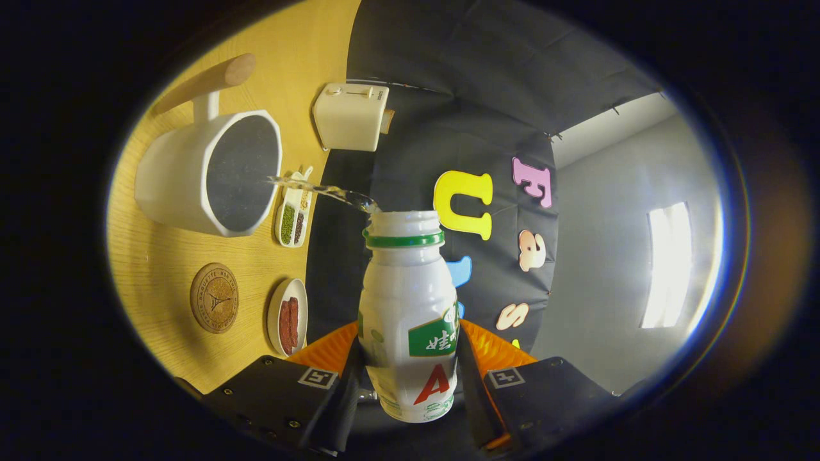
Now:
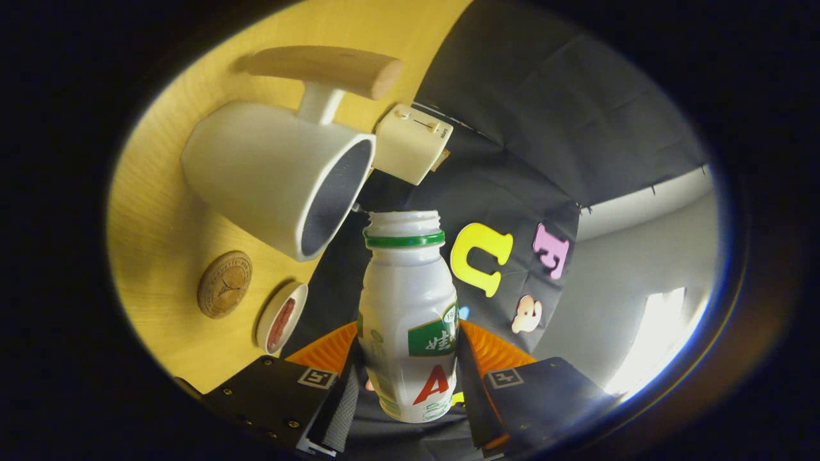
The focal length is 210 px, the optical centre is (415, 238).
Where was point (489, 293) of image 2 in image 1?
[485, 236]
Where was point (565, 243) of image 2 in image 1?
[545, 171]
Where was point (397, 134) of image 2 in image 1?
[334, 110]
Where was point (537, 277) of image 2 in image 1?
[528, 209]
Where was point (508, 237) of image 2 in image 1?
[486, 176]
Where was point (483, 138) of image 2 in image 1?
[432, 93]
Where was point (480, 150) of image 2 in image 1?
[431, 103]
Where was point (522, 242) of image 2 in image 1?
[501, 178]
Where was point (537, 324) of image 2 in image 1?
[544, 258]
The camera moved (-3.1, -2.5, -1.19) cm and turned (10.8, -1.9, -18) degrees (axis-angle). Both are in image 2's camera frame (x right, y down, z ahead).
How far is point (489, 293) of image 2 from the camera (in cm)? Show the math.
Match in image 1: (485, 236)
Lens distortion: too large to triangulate
Depth ~ 95.8 cm
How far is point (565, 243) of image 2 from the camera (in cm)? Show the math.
Match in image 1: (545, 171)
Lens distortion: too large to triangulate
Depth ~ 126.0 cm
